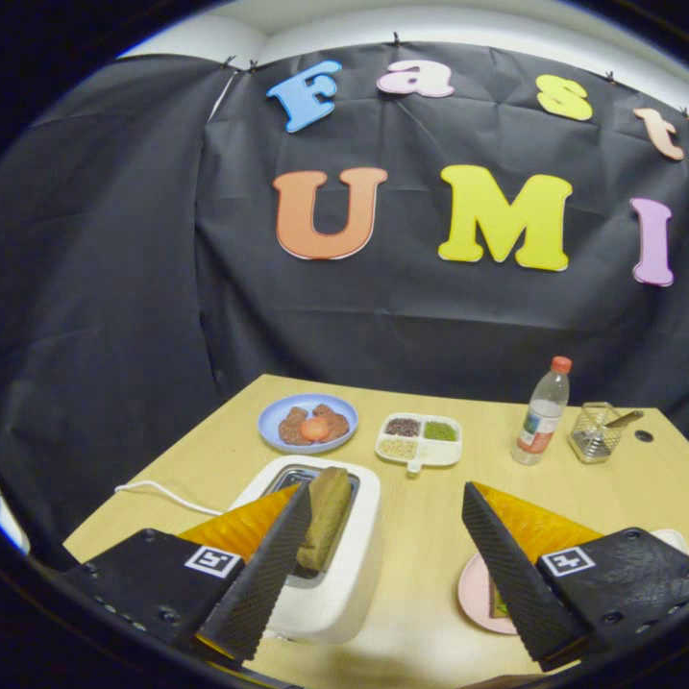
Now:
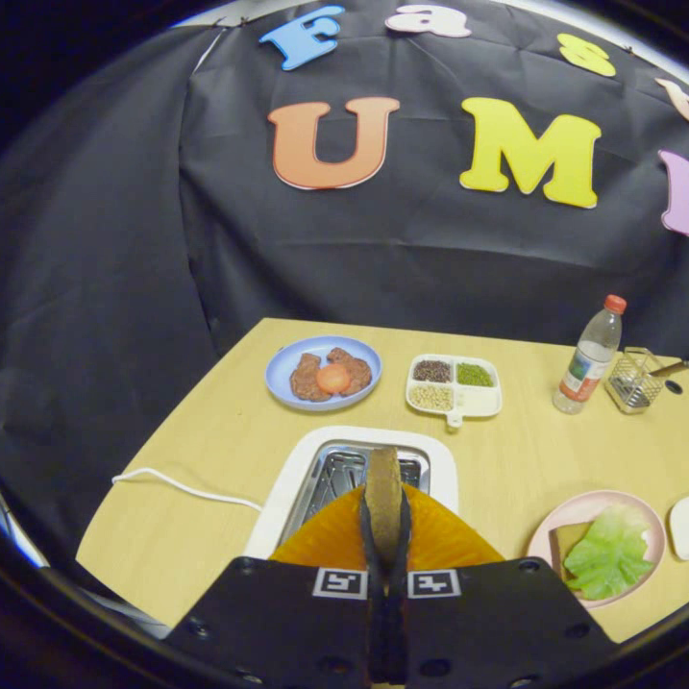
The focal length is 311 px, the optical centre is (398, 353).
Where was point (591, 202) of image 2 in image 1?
[562, 264]
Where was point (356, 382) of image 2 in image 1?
[334, 433]
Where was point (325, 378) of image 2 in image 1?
[308, 428]
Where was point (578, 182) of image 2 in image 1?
[549, 245]
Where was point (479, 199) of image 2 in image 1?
[457, 269]
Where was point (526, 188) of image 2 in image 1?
[499, 257]
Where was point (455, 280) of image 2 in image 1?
[434, 345]
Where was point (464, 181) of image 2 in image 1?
[442, 252]
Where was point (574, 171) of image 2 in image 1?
[545, 234]
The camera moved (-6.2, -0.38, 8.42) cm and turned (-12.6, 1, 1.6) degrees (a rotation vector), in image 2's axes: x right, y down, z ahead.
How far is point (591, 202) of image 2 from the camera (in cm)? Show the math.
Same point in image 1: (562, 264)
Lens distortion: too large to triangulate
Depth ≈ 58.1 cm
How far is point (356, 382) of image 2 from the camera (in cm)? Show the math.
Same point in image 1: (334, 433)
Lens distortion: too large to triangulate
Depth ≈ 49.9 cm
